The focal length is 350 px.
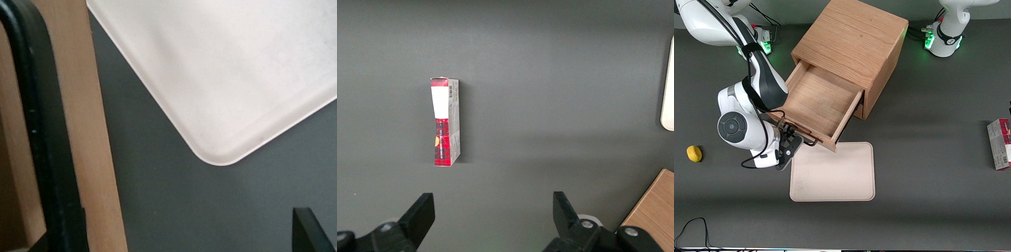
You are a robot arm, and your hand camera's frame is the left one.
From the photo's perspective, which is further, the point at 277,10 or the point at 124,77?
the point at 124,77

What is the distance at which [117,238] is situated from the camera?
0.731 feet

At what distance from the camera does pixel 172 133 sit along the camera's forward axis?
0.395m

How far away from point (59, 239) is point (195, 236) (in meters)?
0.322

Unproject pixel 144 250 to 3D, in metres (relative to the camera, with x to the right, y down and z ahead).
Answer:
(-0.027, 0.151, 0.445)

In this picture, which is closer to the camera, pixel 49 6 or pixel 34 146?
pixel 34 146

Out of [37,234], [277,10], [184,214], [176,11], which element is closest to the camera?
[37,234]

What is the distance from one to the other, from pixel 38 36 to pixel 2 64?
1.60 inches

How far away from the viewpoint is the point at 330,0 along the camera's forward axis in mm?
313

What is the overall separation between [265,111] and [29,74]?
0.949 ft

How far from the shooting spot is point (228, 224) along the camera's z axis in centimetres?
40.5

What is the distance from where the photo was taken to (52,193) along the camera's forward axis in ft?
0.375

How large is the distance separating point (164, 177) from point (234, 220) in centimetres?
9.4

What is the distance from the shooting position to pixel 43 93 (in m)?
0.110

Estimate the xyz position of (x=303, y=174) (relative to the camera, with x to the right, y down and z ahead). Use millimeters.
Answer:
(144, 52, 366)

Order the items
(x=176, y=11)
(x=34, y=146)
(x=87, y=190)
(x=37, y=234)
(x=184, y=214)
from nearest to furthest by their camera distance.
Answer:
(x=34, y=146), (x=37, y=234), (x=87, y=190), (x=176, y=11), (x=184, y=214)

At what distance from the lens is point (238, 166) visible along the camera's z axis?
0.384 m

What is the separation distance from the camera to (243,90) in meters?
0.360

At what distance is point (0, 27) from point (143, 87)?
0.817ft

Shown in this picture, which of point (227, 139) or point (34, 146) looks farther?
point (227, 139)

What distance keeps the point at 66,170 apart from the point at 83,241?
26mm

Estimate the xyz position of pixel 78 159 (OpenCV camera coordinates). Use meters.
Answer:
(-0.045, 0.017, 0.188)

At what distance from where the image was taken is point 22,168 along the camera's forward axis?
0.153m
